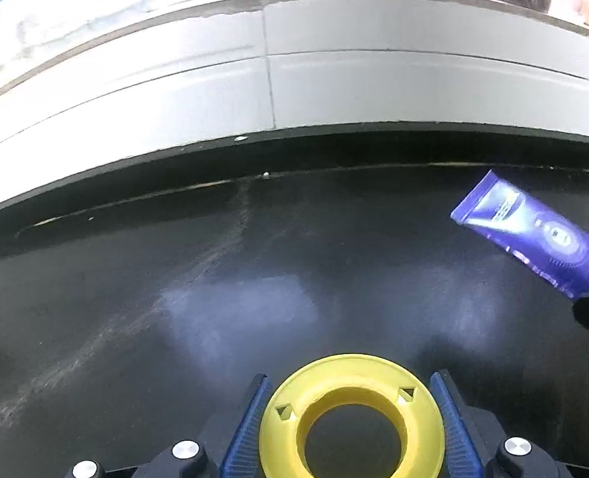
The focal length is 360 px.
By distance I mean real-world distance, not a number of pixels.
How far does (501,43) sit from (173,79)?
0.30 meters

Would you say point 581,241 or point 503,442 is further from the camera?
point 581,241

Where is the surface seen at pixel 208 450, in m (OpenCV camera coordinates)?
(-0.023, 0.051, 0.076)

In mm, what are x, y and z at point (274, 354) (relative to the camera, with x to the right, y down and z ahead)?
(-13, 69, 207)

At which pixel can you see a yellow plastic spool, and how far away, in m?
[351, 449], 0.160 m

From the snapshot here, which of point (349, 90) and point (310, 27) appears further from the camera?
point (349, 90)

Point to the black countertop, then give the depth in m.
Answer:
(172,321), 0.234 m

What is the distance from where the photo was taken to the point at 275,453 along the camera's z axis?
0.305ft

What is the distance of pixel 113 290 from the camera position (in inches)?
10.31

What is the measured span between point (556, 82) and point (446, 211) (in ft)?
0.66

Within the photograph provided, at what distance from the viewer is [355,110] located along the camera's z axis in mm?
317

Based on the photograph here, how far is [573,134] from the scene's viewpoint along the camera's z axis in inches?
12.19

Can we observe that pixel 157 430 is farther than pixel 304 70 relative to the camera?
No

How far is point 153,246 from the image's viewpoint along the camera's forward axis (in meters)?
0.29

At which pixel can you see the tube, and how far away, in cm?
(539, 234), 14.0 cm

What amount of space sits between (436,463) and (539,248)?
4.23 inches

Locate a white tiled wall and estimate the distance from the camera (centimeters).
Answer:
(347, 77), 29.4 centimeters

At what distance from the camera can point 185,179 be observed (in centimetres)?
34.1

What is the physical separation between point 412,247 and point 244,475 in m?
0.21

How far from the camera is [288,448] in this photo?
93 millimetres

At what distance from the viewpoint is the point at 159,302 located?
247mm
